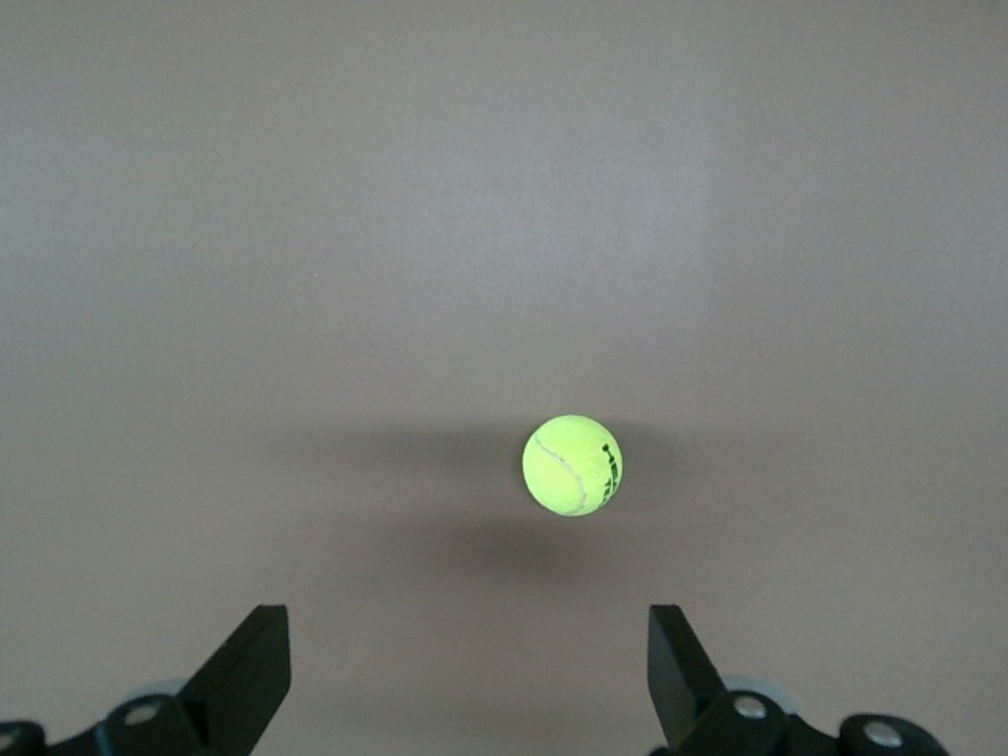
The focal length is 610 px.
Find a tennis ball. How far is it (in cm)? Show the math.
Location: (572, 466)
Edge pixels: (522, 465), (622, 465)
Size in pixels = 622 - 522 = 100 px
Actual size ≈ 6.6 cm
Distance from the camera = focal length * actual size / size in pixels = 610 * 6.6 / 100 = 40.3 cm
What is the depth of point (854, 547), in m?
0.439
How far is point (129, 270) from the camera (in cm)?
43.0
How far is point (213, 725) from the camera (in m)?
0.114
